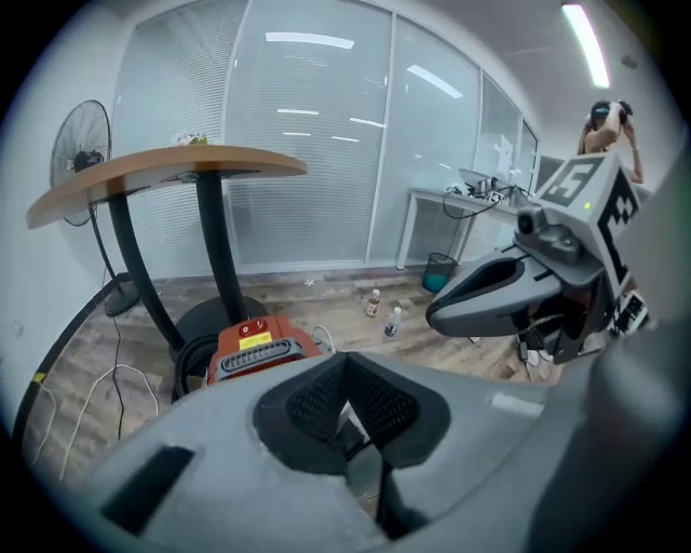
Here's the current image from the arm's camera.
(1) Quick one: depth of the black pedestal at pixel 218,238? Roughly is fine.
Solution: I'd estimate 0.41 metres.
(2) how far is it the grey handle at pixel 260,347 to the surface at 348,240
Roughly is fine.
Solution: Straight line: 1.20 metres.
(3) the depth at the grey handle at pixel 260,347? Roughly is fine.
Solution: It's roughly 0.21 metres from the lens.
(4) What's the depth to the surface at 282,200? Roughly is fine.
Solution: Around 1.04 metres.
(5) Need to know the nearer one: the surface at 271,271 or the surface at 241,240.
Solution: That would be the surface at 241,240.
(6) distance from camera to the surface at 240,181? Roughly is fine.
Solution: I'd estimate 0.89 metres.
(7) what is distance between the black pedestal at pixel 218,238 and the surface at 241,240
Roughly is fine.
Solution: About 0.79 metres apart.
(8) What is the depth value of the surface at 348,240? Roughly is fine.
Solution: Around 1.34 metres.
